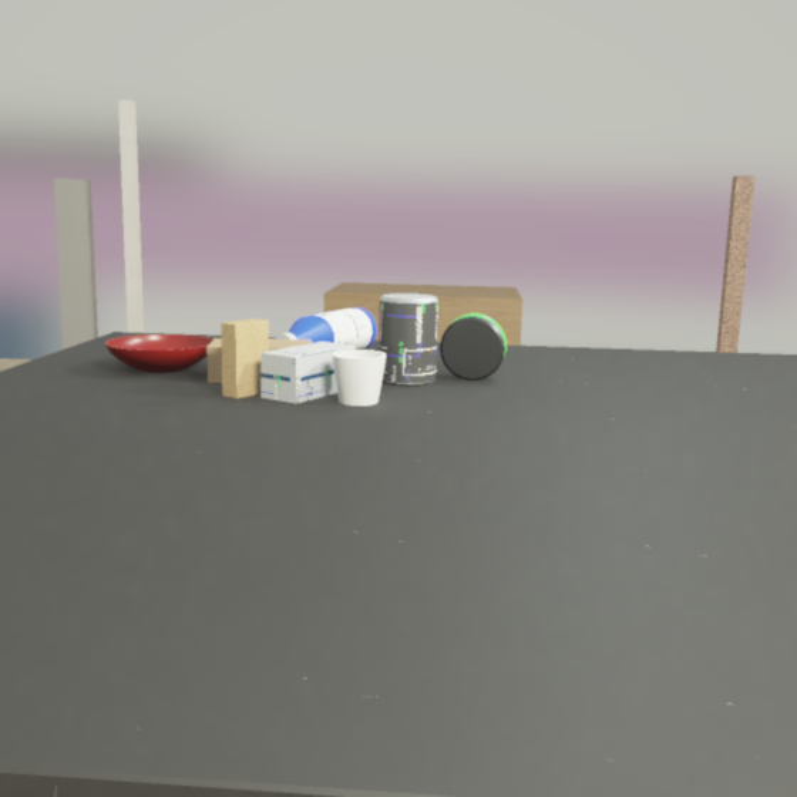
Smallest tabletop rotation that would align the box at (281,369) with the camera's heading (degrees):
33°
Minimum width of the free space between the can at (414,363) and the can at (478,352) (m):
0.01 m
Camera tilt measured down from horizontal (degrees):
12°
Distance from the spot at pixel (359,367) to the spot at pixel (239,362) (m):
0.14 m
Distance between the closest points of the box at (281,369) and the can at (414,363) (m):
0.05 m
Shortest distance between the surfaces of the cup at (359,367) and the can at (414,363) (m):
0.07 m
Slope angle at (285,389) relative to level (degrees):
90°
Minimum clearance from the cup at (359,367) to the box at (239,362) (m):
0.09 m
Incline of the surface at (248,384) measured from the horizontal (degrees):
90°
